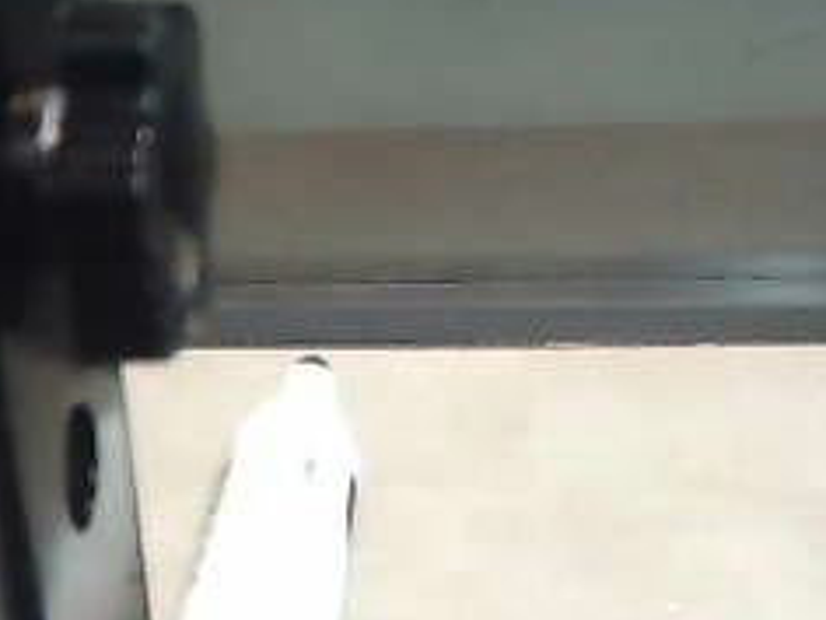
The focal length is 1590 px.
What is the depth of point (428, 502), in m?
1.611
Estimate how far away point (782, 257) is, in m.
1.825
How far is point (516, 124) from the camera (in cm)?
176.1
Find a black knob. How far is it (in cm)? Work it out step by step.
Location: (110, 148)
Edge pixels: (110, 5), (110, 359)
Size in pixels = 359 - 5 = 354 px
Physical size: about 2.2 cm
Depth = focal length * physical size / size in pixels = 1590 * 2.2 / 354 = 9.9 cm
